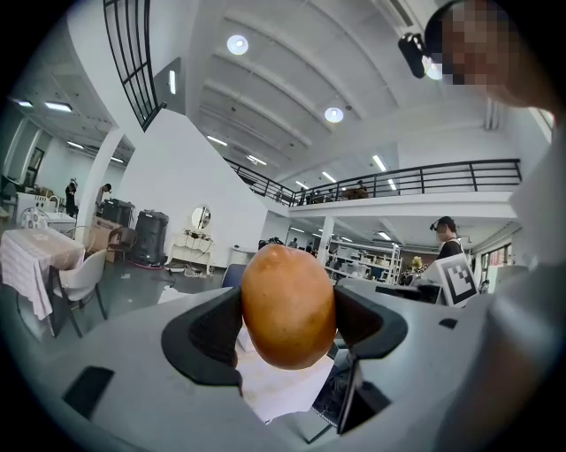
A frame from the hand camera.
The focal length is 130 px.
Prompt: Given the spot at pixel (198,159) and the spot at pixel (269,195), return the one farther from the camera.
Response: the spot at pixel (269,195)

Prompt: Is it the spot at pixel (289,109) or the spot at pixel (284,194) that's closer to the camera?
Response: the spot at pixel (289,109)

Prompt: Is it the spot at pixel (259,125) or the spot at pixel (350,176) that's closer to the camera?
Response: the spot at pixel (259,125)

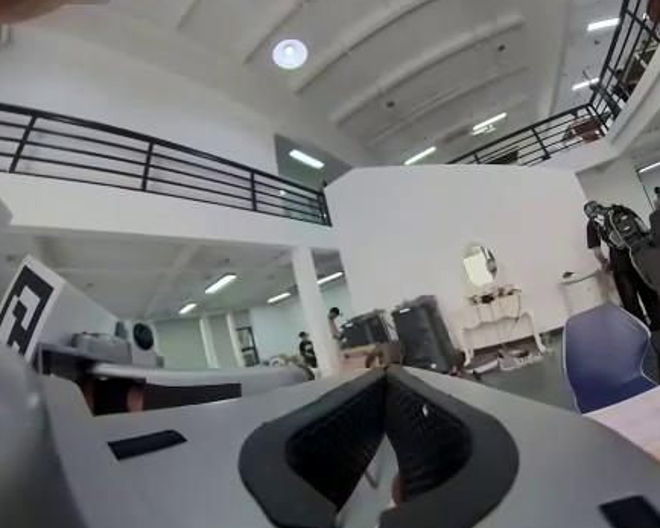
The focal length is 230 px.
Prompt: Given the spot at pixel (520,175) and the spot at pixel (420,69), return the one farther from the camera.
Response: the spot at pixel (420,69)

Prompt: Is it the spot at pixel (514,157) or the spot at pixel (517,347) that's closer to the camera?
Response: the spot at pixel (517,347)

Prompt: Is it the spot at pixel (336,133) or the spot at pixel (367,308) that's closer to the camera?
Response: the spot at pixel (367,308)

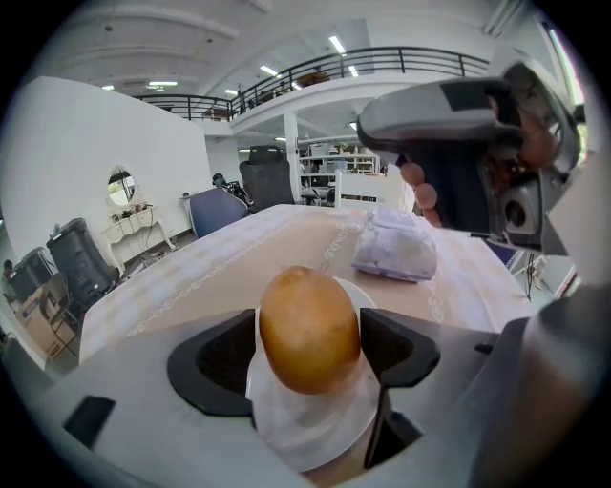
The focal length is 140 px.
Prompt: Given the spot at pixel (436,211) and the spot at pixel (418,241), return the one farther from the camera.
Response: the spot at pixel (418,241)

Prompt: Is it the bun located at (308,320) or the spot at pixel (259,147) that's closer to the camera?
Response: the bun located at (308,320)

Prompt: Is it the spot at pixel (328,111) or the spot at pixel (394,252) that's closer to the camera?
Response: the spot at pixel (394,252)

